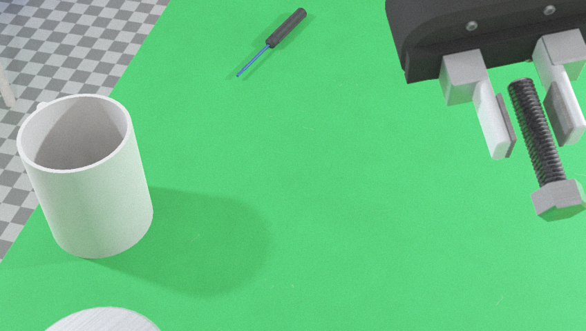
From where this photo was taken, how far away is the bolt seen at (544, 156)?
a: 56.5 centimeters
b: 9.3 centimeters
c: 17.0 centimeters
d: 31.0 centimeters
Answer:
d: 31.0 centimeters
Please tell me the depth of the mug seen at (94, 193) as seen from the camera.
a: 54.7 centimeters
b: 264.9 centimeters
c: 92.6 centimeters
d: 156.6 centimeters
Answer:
a: 54.7 centimeters
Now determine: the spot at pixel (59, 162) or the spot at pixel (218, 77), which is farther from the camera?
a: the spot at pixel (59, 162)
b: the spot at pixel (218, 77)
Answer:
b: the spot at pixel (218, 77)
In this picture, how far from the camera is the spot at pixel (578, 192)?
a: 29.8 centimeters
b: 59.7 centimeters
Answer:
a: 29.8 centimeters
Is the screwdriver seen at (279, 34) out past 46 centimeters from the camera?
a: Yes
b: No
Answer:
a: Yes
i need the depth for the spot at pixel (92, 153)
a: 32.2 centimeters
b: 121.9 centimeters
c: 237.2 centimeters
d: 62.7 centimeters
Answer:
d: 62.7 centimeters
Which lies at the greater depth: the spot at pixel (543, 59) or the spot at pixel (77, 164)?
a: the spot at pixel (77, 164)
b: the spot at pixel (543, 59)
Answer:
a: the spot at pixel (77, 164)
